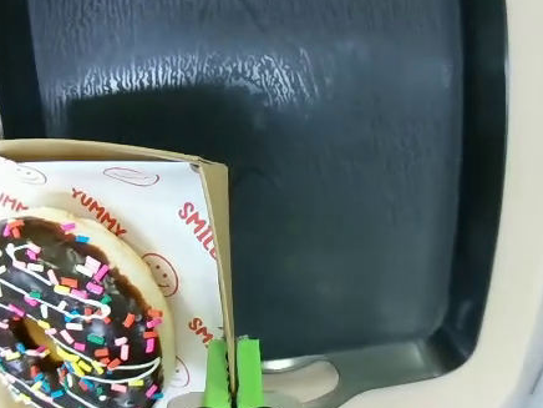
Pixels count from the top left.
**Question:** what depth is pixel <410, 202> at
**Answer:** 28.0 centimeters

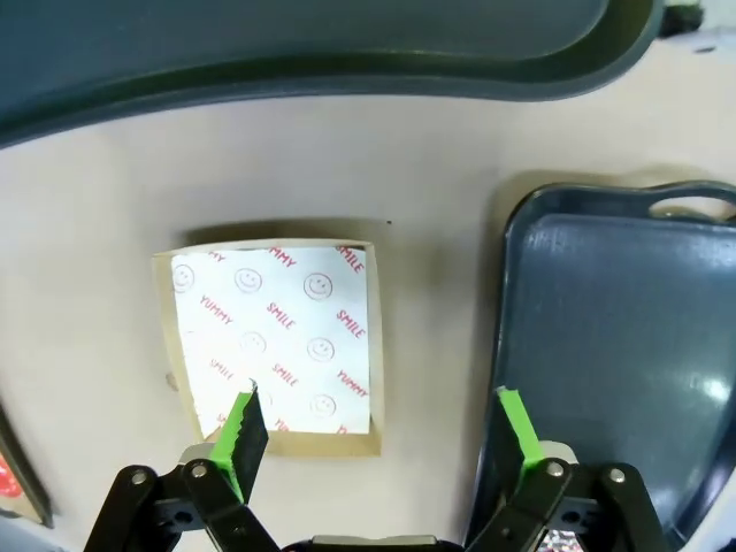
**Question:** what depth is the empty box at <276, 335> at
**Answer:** 26.7 centimeters

